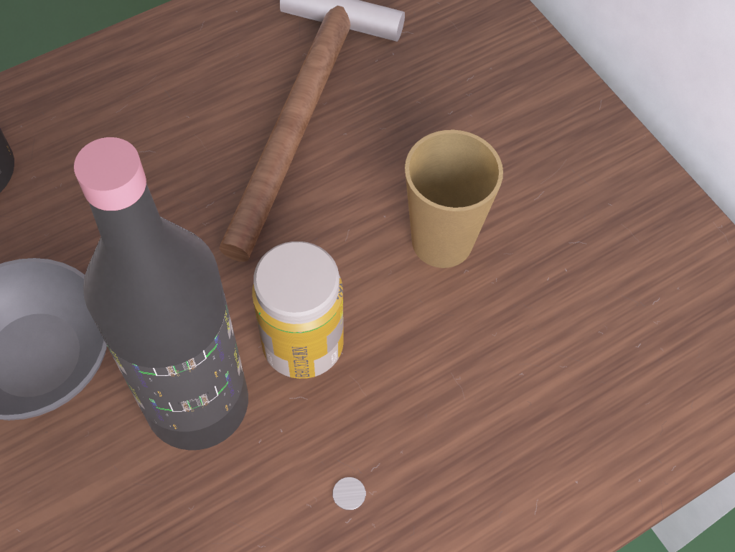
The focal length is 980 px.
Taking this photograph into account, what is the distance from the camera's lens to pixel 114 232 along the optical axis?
1.568 ft

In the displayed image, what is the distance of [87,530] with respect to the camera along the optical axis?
0.671 meters

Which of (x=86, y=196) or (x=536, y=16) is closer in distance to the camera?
(x=86, y=196)

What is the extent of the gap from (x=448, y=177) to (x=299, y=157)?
140mm

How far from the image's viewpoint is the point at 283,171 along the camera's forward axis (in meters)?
0.793

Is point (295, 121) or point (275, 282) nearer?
point (275, 282)

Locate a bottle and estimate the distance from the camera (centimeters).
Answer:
[159,305], 52.2 centimeters

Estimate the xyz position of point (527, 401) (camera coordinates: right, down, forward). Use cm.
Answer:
(11.8, 9.2, 72.1)

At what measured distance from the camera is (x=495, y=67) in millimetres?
870

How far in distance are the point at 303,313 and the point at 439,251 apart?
0.153 m

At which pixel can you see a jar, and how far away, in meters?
(299, 309), 0.634 meters

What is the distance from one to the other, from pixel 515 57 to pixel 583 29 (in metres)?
0.090

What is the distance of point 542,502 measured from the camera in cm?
68.5

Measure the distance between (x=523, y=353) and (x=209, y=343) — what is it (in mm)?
269

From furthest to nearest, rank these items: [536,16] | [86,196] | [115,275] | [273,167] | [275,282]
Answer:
[536,16], [273,167], [275,282], [115,275], [86,196]

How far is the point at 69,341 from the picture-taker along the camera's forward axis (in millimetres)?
733

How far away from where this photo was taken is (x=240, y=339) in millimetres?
741

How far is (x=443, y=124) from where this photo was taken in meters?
0.840

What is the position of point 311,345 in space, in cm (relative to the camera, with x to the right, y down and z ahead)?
(-3.9, 4.8, 67.1)
